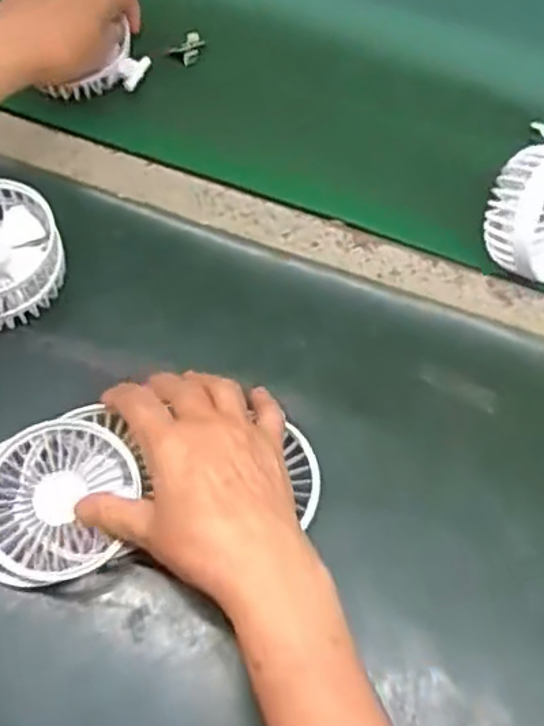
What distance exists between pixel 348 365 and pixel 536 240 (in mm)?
144

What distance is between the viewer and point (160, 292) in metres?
0.543

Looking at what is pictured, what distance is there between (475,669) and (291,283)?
0.832 feet

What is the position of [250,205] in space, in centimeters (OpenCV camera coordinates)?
(-1.6, -11.3, 56.9)

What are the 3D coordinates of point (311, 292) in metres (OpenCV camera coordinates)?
(0.026, -0.047, 0.526)

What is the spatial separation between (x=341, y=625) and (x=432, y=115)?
0.418m

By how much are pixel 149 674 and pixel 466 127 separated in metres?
0.460

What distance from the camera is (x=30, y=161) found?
1.875 feet

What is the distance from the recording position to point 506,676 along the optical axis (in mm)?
470

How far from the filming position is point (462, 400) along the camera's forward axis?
0.518 m

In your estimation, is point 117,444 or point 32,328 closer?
point 117,444

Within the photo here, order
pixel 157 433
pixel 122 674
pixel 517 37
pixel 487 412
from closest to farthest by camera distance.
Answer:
pixel 157 433 → pixel 122 674 → pixel 487 412 → pixel 517 37

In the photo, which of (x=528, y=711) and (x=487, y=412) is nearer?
(x=528, y=711)

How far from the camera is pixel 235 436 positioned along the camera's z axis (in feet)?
1.418

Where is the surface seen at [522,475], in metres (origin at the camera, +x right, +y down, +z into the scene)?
(0.155, 0.068, 0.507)

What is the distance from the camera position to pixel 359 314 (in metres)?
0.524

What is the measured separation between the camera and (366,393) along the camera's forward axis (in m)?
0.521

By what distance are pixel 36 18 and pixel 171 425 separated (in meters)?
0.288

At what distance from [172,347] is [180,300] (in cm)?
3.2

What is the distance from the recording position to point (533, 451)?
1.677ft

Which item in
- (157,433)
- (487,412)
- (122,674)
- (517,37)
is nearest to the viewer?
(157,433)

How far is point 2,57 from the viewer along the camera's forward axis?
0.484m
